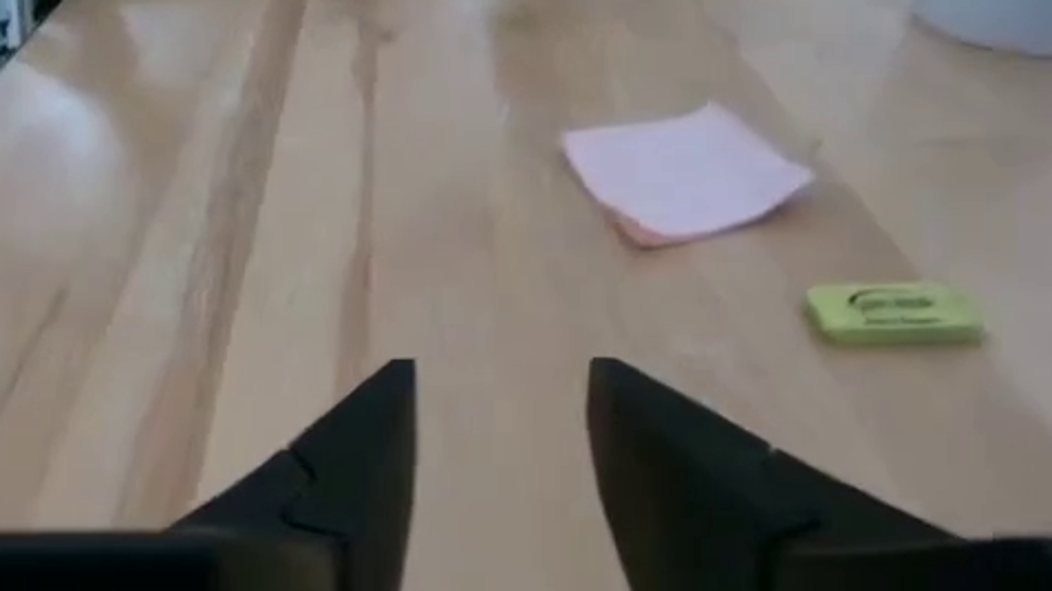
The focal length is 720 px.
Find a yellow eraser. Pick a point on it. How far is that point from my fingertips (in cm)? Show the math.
Where the fingertips would meet: pixel (500, 387), depth ~ 10.9 cm
Yellow eraser: pixel (896, 314), depth ~ 21.8 cm
Ahead = object depth - fingertip depth = 21.8 - 10.9 = 10.9 cm
Right of the fingertips ~ 13.3 cm
Down from the fingertips ~ -0.4 cm
Distance = sqrt(ahead**2 + right**2 + down**2) = sqrt(10.9**2 + 13.3**2 + (-0.4)**2) = 17.2 cm
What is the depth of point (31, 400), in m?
0.230
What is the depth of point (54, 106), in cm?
38.7
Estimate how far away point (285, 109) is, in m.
0.361
